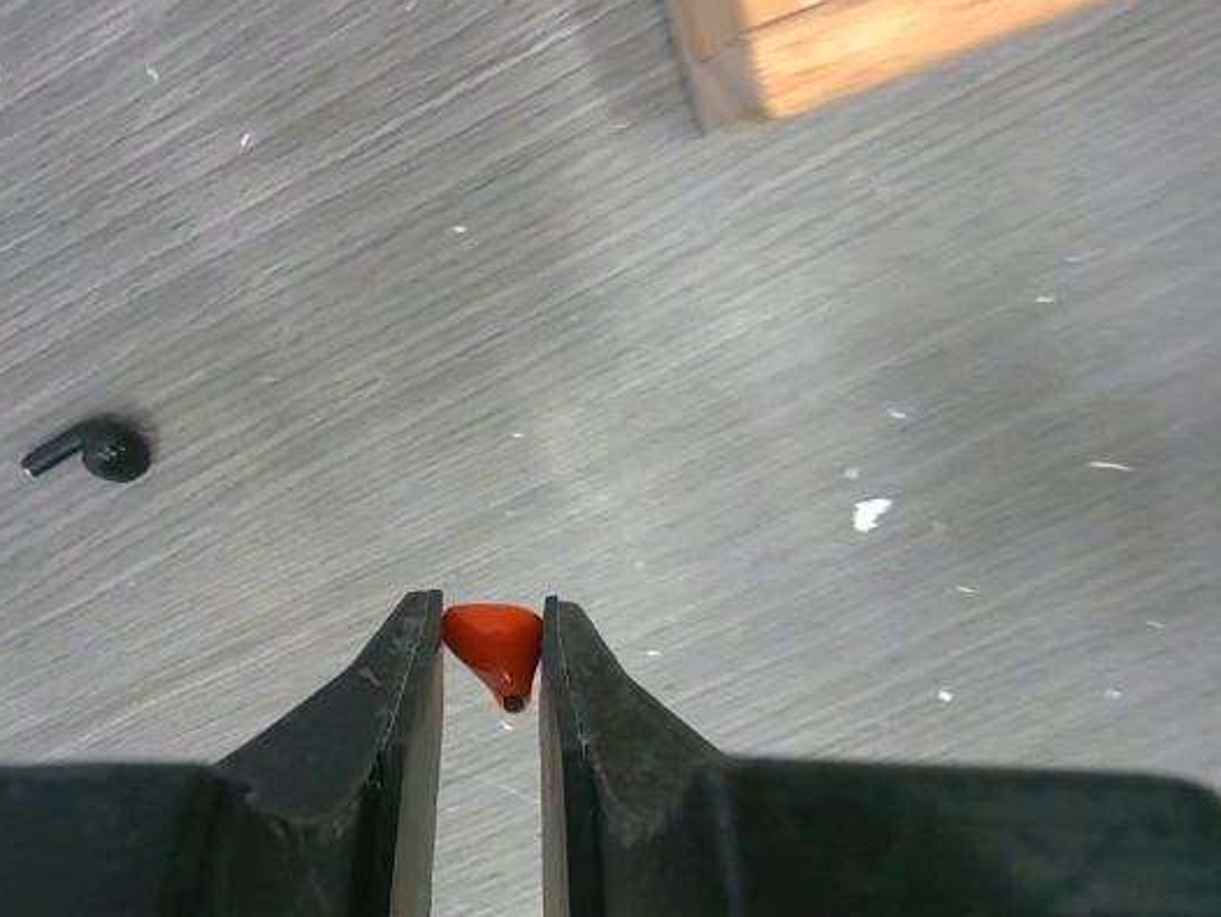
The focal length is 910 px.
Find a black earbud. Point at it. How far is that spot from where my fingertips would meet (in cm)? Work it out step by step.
Where the fingertips would meet: pixel (483, 616), depth: about 14.9 cm
Black earbud: pixel (117, 451), depth: about 22.5 cm
Ahead = object depth - fingertip depth = 22.5 - 14.9 = 7.6 cm
Right of the fingertips: about -9.2 cm
Down from the fingertips: about -3.2 cm
Straight-line distance = sqrt(ahead^2 + right^2 + down^2) = sqrt(7.6^2 + (-9.2)^2 + (-3.2)^2) = 12.4 cm
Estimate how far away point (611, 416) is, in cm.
23.4
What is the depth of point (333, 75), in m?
0.208
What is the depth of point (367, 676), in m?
0.105
